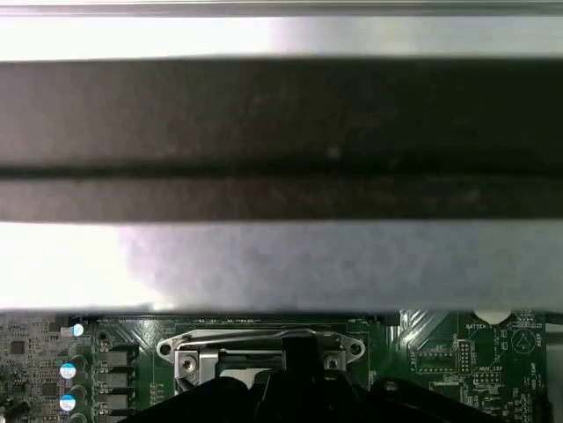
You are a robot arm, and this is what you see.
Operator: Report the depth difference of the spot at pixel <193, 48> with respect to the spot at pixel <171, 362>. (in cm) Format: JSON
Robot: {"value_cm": 3.2}
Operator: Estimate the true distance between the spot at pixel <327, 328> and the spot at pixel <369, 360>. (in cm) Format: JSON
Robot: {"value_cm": 2.6}
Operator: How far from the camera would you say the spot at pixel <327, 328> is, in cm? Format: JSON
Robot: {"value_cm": 17.2}
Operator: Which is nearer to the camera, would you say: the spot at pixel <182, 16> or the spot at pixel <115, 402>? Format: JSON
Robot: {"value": "spot at pixel <115, 402>"}
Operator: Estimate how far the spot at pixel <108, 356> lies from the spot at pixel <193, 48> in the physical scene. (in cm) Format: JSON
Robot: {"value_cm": 17.2}
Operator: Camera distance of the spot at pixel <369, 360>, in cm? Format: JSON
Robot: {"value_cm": 17.3}
